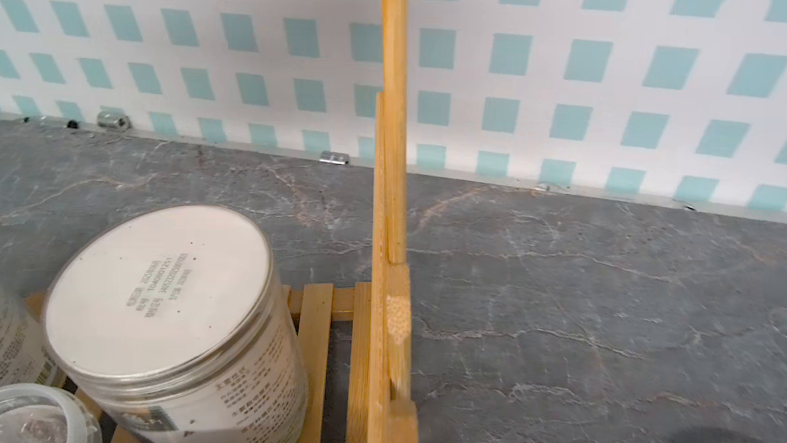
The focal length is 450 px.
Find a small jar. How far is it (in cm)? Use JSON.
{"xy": [165, 314], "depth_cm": 16.6}
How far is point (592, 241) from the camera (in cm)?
35.4
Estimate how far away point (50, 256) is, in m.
0.356
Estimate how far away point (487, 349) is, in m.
0.293
